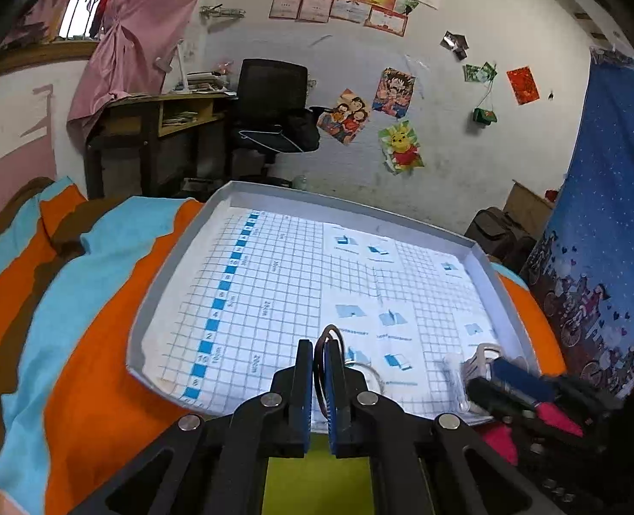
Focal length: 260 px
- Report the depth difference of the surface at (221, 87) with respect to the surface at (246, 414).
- The surface at (221, 87) sits 1209 mm further back.
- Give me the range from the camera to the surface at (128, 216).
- Estimated at 417 mm.
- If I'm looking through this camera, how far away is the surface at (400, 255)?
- Depth: 307 mm.
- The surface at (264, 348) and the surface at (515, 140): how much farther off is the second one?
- The gap is 1456 mm.
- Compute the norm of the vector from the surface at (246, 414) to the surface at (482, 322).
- They're about 282 mm apart.
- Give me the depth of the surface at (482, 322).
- Depth: 251 mm.
